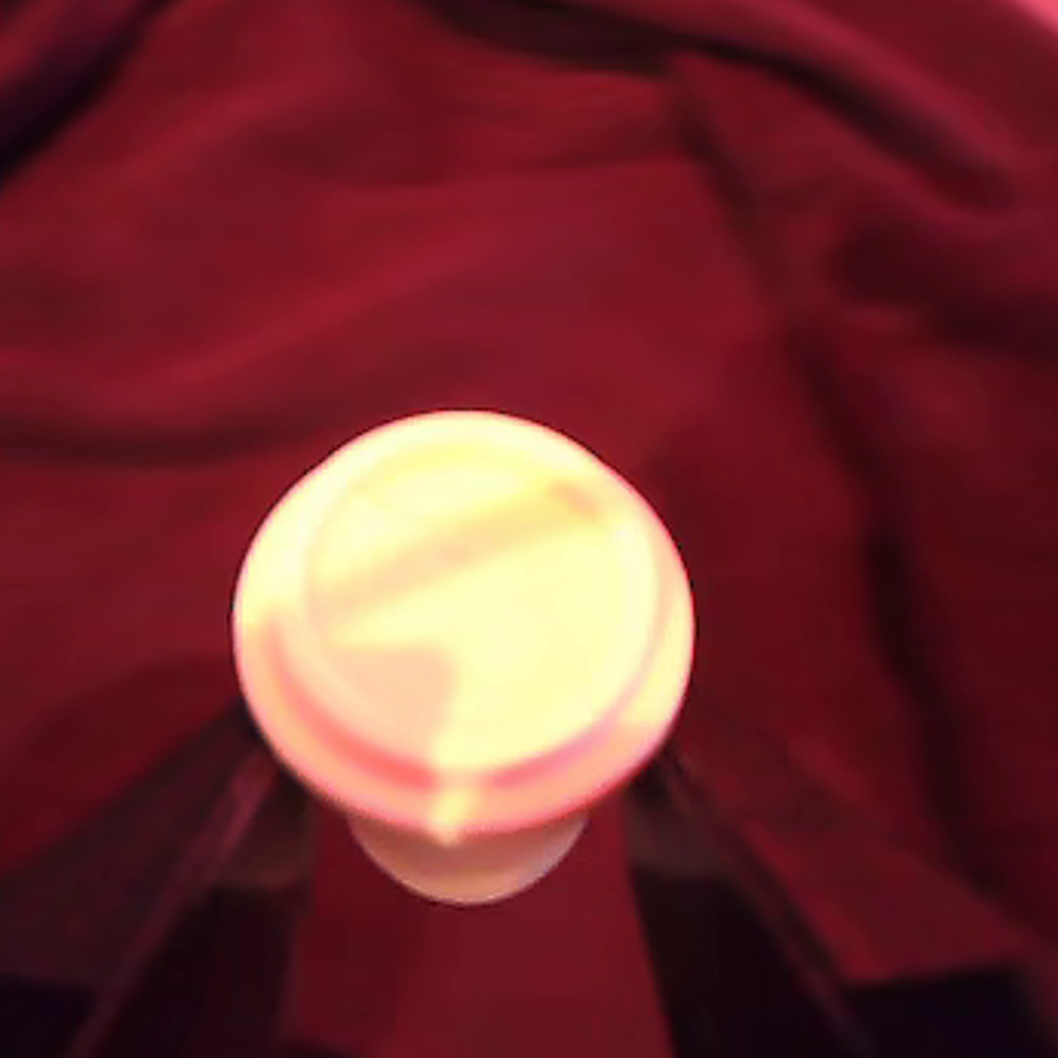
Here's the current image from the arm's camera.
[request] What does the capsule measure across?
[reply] 3.5 cm
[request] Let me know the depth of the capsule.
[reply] Maybe 10.6 cm.
